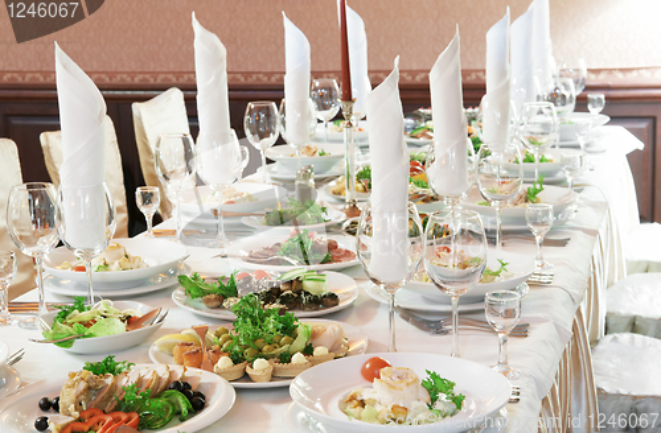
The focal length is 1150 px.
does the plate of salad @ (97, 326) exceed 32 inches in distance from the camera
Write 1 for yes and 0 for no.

1

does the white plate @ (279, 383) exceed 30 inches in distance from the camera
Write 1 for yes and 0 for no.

1

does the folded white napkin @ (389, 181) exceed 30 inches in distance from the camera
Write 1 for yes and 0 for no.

1

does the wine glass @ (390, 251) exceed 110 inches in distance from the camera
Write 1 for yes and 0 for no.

0

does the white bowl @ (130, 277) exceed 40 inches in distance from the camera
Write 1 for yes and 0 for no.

1

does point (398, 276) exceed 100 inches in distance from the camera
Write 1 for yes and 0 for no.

0

